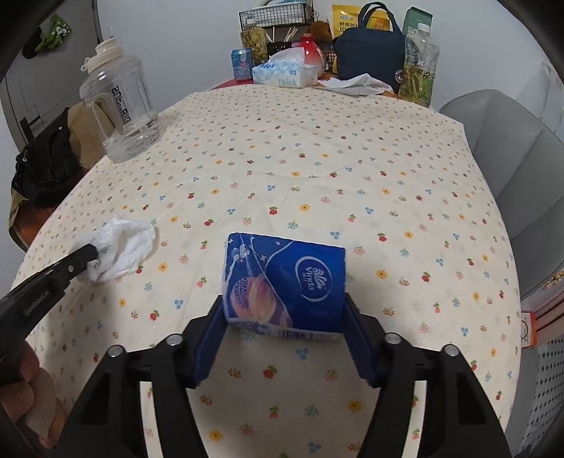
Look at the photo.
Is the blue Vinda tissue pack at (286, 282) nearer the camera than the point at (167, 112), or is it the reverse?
The blue Vinda tissue pack at (286, 282)
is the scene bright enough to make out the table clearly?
Yes, the table is evenly lit and easy to see.
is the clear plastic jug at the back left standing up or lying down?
standing upright
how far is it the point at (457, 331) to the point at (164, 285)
8.4 inches
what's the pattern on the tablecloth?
It has small scattered flowers and strawberries on a cream background.
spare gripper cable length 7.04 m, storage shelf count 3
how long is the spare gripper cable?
The spare gripper cable is 7.04 m long.
